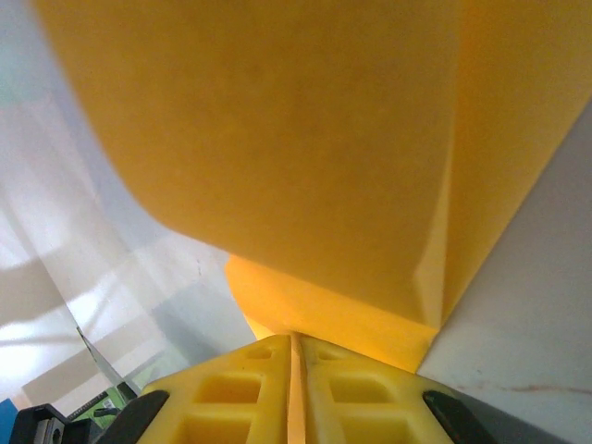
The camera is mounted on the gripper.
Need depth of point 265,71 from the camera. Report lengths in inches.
2.4 in, roughly.
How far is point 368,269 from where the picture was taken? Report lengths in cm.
Around 6.5 cm.
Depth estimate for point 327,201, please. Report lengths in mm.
Roughly 65 mm.
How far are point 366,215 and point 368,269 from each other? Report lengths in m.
Best guess: 0.011 m.
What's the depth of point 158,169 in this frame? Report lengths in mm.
About 109 mm.
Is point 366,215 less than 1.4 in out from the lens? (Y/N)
N.
